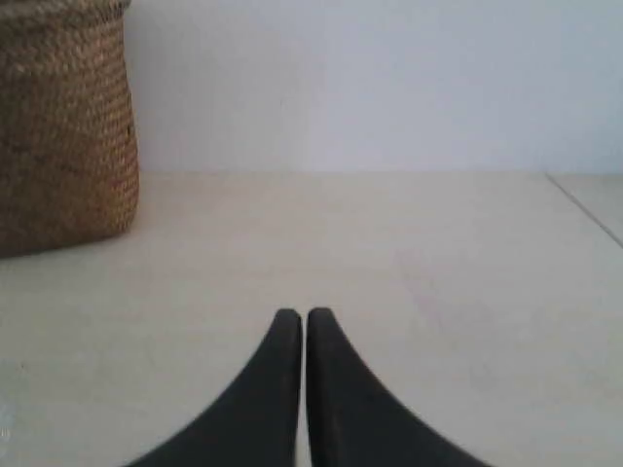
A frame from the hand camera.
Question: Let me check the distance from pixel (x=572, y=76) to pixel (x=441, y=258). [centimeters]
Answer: Roughly 32.4 centimeters

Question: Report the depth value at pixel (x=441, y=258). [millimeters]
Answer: Roughly 500 millimeters

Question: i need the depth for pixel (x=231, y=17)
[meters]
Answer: Roughly 0.577 meters

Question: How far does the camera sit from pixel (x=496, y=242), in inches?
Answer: Roughly 20.8 inches

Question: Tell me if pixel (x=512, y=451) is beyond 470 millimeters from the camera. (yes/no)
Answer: No

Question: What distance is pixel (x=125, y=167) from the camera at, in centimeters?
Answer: Roughly 52.1 centimeters

